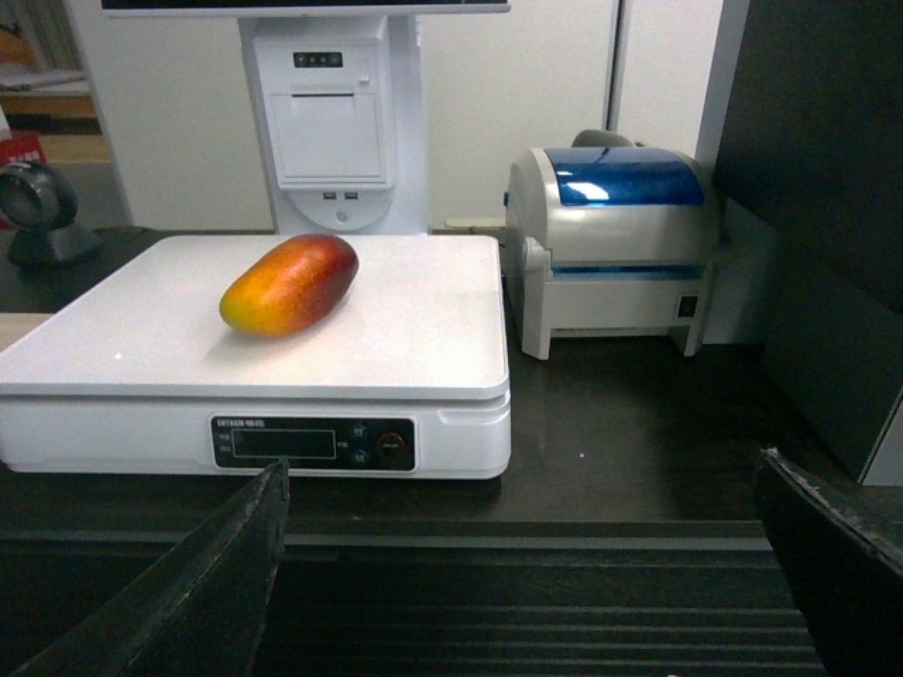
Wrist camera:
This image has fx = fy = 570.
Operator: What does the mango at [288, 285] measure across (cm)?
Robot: 5.9 centimeters
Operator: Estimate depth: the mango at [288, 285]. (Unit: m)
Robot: 0.389 meters
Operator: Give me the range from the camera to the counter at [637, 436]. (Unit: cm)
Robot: 45.4 centimeters
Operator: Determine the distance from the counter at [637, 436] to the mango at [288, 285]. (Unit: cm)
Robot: 28.9 centimeters
